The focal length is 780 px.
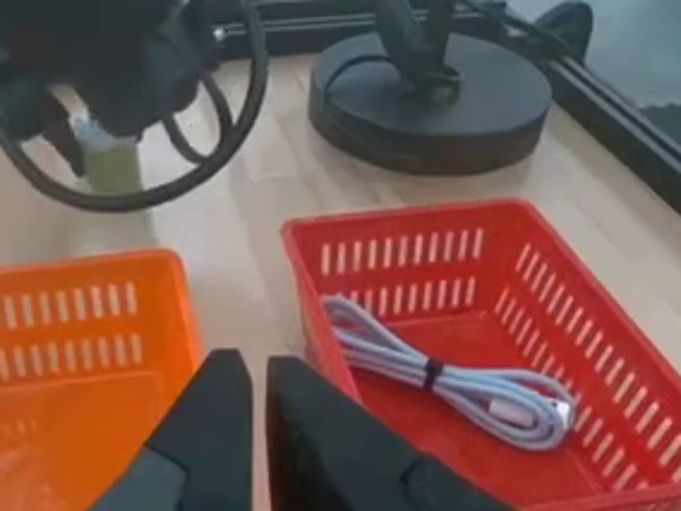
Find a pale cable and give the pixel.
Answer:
[444,377]

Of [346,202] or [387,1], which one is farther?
[387,1]

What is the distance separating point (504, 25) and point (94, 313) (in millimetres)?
408

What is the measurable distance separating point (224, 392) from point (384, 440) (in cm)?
1.9

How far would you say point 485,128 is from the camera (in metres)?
0.479

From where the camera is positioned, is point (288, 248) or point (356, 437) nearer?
point (356, 437)

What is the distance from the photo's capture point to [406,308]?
0.372 m

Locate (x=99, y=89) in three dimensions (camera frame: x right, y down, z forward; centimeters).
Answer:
(-9.5, -6.5, 29.8)

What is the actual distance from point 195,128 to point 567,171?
0.231 meters

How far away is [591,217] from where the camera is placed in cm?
46.1

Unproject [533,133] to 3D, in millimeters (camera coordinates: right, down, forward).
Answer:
(114, -74, 499)

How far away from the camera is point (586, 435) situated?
1.055 ft

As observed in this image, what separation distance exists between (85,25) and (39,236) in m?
0.177

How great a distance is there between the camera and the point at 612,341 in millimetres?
312

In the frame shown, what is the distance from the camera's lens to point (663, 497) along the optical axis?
0.248 meters

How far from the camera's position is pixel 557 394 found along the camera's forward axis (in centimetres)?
32.5

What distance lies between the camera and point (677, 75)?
272.5 centimetres

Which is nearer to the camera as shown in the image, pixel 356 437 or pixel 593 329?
pixel 356 437
